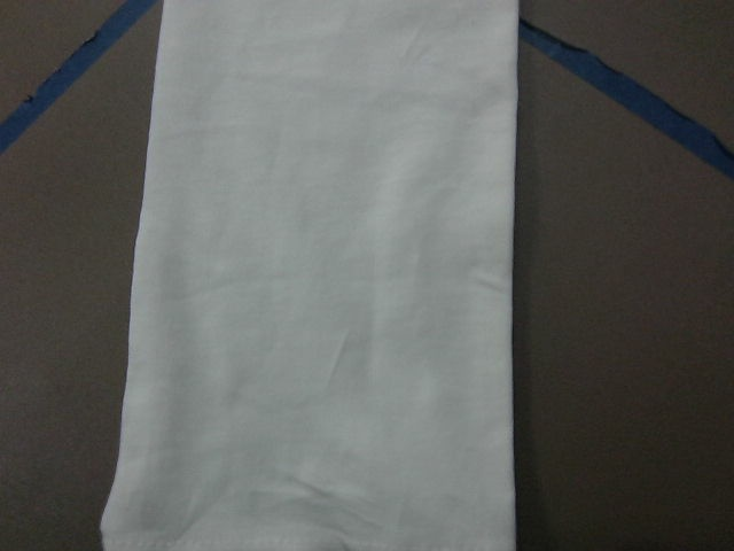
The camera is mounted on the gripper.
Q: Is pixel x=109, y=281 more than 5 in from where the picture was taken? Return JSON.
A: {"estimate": true}
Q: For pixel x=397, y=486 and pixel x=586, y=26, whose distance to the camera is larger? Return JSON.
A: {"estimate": "pixel x=586, y=26"}
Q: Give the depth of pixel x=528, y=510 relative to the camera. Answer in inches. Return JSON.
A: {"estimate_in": 6.0}
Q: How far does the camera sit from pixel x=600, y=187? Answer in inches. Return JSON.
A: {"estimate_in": 6.7}
